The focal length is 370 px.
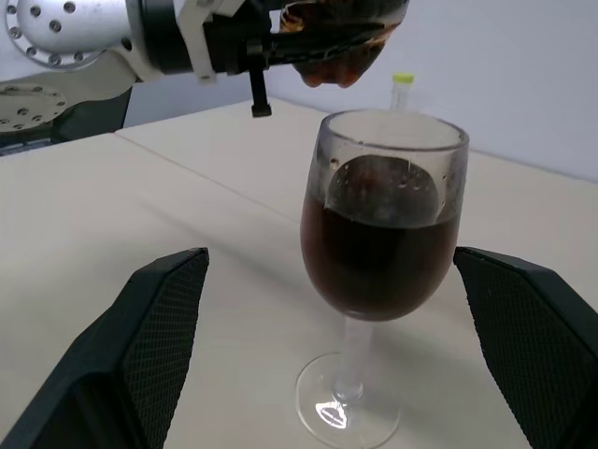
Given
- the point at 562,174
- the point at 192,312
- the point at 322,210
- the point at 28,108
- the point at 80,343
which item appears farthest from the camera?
the point at 562,174

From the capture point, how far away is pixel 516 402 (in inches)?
2.92

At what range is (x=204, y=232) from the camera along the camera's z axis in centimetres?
40.5

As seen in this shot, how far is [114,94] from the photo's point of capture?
226 mm

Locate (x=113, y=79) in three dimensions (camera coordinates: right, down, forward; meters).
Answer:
(-0.106, -0.085, 0.216)

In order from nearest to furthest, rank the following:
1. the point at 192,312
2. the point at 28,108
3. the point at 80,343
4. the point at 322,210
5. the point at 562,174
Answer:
the point at 80,343 → the point at 192,312 → the point at 322,210 → the point at 28,108 → the point at 562,174

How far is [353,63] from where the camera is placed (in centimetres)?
21.1

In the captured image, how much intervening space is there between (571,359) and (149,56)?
224 millimetres

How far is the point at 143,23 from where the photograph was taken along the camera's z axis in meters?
0.192

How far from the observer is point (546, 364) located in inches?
2.59

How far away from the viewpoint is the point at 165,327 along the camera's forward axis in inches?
2.82

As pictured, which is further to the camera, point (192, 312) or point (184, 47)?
point (184, 47)

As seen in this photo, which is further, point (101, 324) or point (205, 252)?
point (205, 252)

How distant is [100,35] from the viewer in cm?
19.2

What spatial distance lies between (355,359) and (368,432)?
0.047 metres

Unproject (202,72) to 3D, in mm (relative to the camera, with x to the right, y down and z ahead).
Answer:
(-52, -87, 209)

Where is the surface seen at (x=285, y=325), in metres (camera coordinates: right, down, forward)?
(-0.006, 0.081, 0.295)

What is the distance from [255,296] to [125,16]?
223mm

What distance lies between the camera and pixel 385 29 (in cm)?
19.3

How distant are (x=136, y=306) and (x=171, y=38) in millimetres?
177

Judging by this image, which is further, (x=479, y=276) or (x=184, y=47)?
(x=184, y=47)

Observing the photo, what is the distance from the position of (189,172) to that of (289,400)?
0.380 metres
